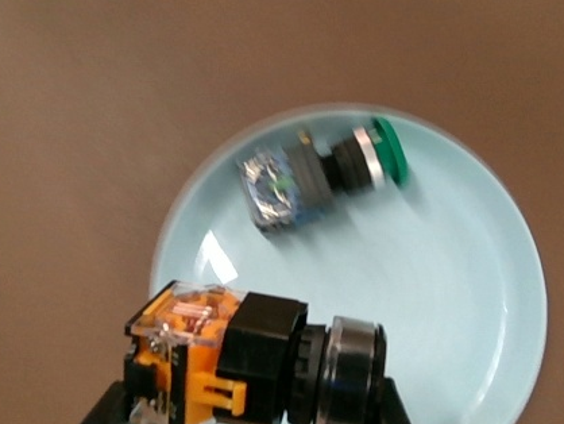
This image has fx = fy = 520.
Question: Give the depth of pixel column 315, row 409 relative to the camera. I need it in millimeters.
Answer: About 133 mm from the camera.

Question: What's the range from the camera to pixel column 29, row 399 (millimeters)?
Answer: 262 mm or so.

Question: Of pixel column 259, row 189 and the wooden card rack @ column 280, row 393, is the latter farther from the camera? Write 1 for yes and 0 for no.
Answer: This photo doesn't show any wooden card rack.

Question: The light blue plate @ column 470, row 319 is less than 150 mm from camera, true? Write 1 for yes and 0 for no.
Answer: 0

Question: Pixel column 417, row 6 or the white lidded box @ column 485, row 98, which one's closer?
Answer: I can't tell, because I don't see any white lidded box.

